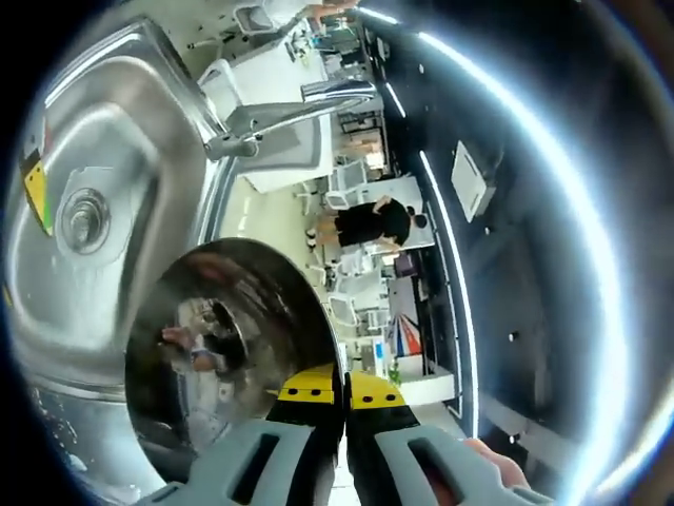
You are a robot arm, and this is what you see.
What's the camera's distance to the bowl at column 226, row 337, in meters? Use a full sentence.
Looking through the camera, the bowl at column 226, row 337 is about 0.163 m away.
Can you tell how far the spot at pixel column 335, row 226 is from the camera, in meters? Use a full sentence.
The spot at pixel column 335, row 226 has a depth from the camera of 3.061 m.
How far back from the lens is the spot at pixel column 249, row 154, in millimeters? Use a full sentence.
From where the picture was taken, the spot at pixel column 249, row 154 is about 299 mm away.
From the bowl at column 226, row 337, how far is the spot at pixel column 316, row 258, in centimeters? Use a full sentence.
From the bowl at column 226, row 337 to the spot at pixel column 316, row 258 it is 321.3 cm.
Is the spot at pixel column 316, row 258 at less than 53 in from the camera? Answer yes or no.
no
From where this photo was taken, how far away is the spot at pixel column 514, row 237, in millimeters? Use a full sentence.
In this image, the depth of the spot at pixel column 514, row 237 is roughly 2033 mm.
